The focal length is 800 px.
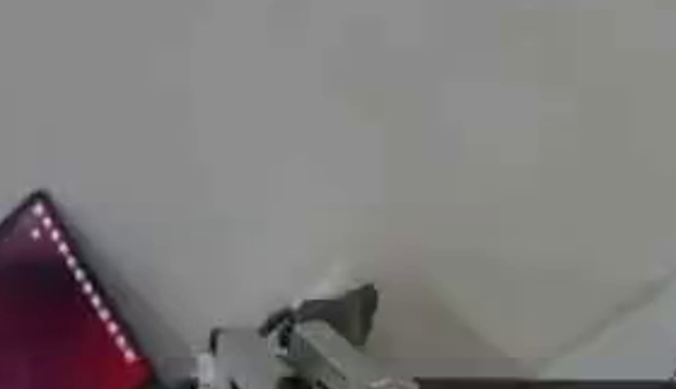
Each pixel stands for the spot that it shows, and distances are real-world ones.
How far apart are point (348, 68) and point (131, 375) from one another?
401mm

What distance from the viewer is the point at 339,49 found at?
29.36 inches

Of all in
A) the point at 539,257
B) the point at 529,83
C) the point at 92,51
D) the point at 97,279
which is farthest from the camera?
the point at 97,279

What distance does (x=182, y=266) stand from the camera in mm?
893

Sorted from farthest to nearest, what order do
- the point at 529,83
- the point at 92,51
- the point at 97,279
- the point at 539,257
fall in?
the point at 97,279 → the point at 92,51 → the point at 539,257 → the point at 529,83

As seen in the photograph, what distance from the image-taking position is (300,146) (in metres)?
0.796

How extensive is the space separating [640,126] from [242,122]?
382 millimetres

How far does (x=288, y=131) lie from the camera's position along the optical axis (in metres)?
0.794

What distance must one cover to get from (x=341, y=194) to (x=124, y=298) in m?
0.284

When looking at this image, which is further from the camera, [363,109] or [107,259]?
[107,259]

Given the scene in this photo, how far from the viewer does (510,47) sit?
0.690 meters

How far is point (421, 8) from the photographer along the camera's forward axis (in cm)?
70.4

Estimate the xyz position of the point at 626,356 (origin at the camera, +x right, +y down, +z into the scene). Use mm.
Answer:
(252, 143, 681)

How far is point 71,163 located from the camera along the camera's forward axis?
0.888 metres

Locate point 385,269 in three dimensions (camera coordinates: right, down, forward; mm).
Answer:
(50, 74, 817)

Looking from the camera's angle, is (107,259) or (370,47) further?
(107,259)

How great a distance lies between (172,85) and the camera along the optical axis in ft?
2.682

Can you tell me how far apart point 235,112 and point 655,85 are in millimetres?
402

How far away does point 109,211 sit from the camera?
0.895 metres

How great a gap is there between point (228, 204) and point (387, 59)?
23.2 centimetres

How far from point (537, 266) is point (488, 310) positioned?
7.0cm

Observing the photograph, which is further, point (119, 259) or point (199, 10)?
point (119, 259)

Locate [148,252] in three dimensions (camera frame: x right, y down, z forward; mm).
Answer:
(-192, 57, 899)
